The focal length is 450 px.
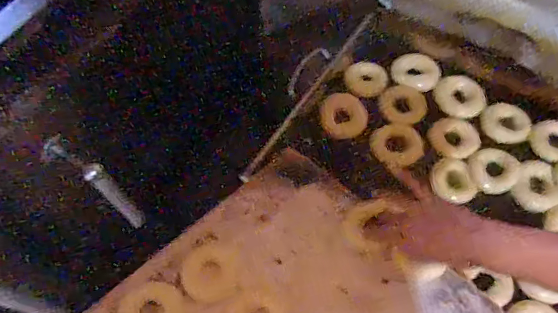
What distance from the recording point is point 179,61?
0.721m

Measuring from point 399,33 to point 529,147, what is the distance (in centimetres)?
35.1

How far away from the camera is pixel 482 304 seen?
2.147 ft

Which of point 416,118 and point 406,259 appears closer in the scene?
point 406,259

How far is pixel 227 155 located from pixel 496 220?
1.674 feet

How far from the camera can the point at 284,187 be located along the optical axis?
2.472 feet

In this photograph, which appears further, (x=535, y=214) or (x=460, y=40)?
(x=460, y=40)

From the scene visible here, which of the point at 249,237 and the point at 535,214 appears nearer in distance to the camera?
the point at 249,237

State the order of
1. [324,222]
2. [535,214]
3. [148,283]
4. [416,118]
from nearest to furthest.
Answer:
[148,283] < [324,222] < [535,214] < [416,118]

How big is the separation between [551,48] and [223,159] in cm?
68.4

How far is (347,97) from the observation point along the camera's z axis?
36.21 inches

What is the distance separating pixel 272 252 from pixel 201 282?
115 mm

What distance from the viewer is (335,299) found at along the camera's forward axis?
0.641 metres

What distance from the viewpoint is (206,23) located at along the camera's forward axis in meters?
0.738

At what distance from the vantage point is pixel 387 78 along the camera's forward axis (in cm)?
95.4

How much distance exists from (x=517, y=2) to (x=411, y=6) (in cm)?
20.1

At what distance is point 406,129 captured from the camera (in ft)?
2.962

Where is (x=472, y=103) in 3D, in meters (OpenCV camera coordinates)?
(0.395, -0.108, 0.907)

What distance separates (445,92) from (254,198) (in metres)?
0.483

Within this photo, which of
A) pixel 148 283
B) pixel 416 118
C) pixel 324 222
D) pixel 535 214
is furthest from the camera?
pixel 416 118

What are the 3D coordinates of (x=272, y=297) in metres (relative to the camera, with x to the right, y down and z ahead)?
(-0.009, 0.202, 0.637)

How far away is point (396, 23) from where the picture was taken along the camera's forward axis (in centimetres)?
95.5

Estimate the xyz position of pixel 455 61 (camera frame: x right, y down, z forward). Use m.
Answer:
(0.381, -0.203, 0.957)
